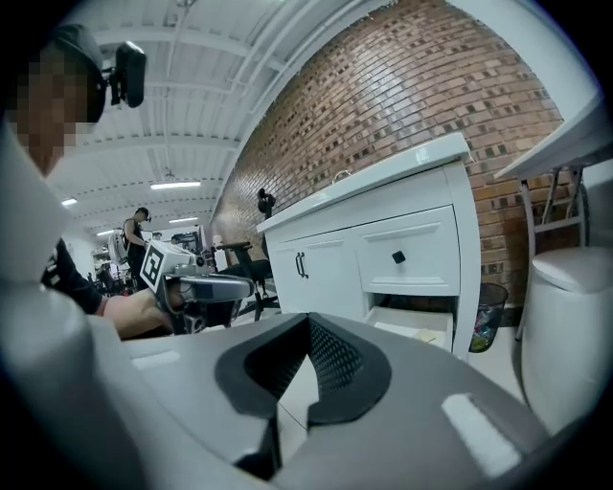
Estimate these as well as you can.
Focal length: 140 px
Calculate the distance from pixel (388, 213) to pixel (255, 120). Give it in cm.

254.7 centimetres

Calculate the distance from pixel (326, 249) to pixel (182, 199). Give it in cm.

514.2 centimetres

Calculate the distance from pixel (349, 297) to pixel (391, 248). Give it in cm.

24.7 centimetres

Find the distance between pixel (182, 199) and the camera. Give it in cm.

355.5 centimetres

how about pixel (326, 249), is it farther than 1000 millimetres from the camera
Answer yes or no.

No

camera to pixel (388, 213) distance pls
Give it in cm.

36.7 centimetres

